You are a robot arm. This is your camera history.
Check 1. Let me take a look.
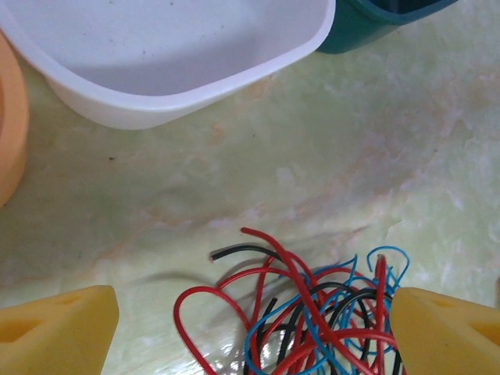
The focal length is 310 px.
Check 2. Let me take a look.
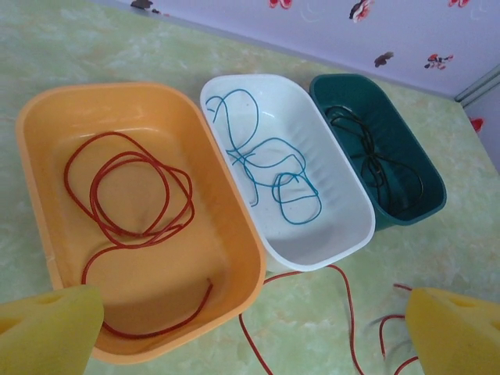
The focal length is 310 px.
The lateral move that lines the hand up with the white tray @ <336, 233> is 0.10 metres right.
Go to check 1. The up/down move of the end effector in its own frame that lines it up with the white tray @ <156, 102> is 0.04 metres up.
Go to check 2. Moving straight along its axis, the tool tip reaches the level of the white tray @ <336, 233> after 0.24 metres.
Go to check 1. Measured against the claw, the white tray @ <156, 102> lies left.
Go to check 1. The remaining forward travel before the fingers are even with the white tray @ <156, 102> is 0.05 metres.
